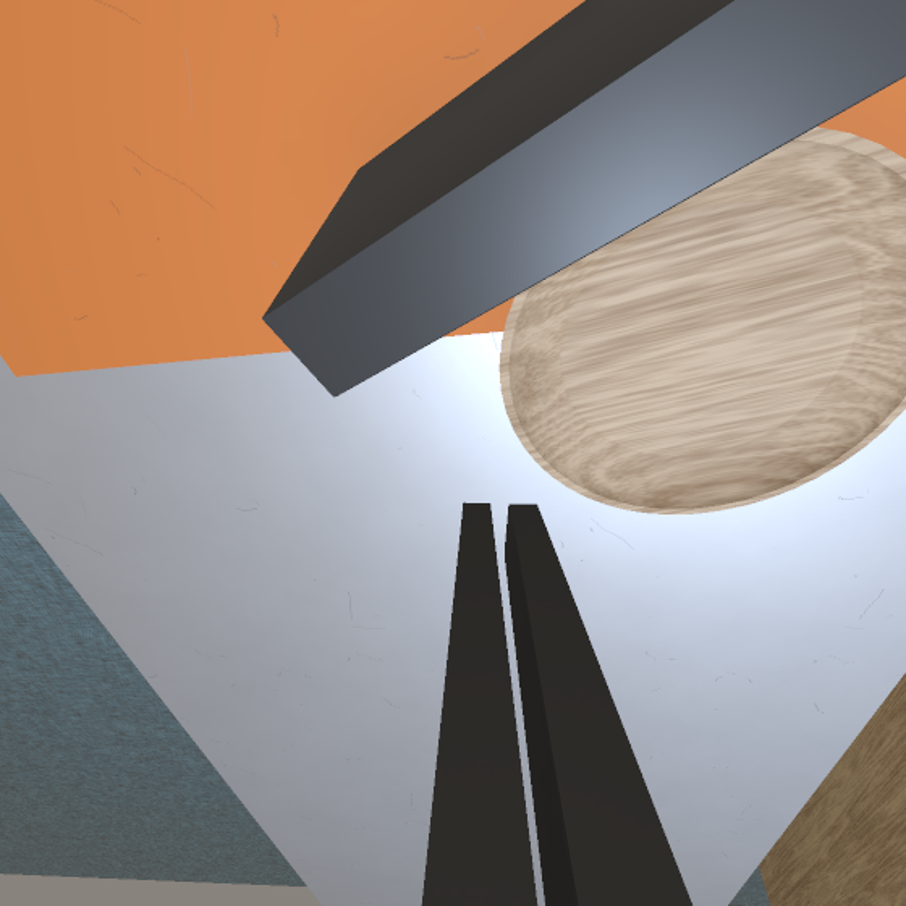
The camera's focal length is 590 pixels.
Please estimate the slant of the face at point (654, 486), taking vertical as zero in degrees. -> 61 deg
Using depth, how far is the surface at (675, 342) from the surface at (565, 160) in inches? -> 6.3 inches
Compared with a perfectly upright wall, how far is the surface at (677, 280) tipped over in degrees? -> 90 deg
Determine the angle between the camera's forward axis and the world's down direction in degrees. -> 40 deg
